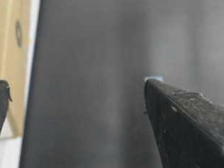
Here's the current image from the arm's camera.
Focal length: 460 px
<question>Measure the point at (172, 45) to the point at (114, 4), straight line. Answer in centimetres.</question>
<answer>About 9.3 centimetres</answer>
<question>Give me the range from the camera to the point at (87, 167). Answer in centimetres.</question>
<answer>About 46.5 centimetres</answer>
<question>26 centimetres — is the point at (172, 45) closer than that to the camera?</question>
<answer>No</answer>
